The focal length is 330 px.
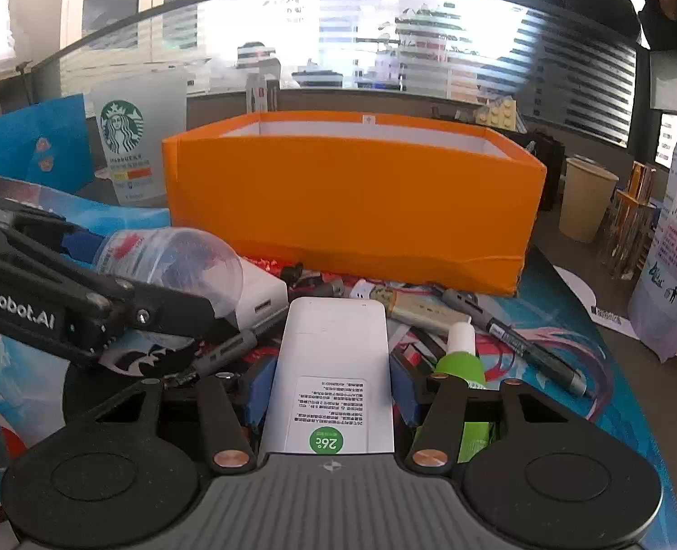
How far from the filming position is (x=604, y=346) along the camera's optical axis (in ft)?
0.62

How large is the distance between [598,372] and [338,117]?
36.7 cm

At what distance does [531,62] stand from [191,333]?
60.3cm

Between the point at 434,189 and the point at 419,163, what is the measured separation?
0.02 m

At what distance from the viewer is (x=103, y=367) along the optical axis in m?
0.16

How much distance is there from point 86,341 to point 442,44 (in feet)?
1.91

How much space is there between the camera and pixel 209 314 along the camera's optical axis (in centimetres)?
13.2

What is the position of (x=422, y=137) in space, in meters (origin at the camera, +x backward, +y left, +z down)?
(-0.365, -0.099, -0.160)

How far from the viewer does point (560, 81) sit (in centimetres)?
40.9

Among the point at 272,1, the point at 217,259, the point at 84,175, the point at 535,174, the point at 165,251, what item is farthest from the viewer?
the point at 84,175

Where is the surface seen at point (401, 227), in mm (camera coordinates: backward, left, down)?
(-224, -43, -32)

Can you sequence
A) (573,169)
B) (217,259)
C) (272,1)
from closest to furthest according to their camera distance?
1. (217,259)
2. (573,169)
3. (272,1)

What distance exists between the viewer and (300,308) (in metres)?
0.16

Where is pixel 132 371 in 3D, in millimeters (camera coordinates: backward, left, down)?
(-165, 119, 56)

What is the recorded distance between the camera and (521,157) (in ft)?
0.76

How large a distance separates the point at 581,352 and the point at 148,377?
0.28 metres

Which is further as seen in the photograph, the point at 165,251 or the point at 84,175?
the point at 84,175

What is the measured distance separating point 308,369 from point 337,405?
21 millimetres

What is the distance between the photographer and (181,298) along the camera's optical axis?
0.12m

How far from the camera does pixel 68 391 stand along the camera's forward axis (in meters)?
0.14

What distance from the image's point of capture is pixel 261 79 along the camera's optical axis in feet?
1.49

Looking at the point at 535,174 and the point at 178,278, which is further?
the point at 535,174

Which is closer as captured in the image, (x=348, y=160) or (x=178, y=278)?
(x=178, y=278)
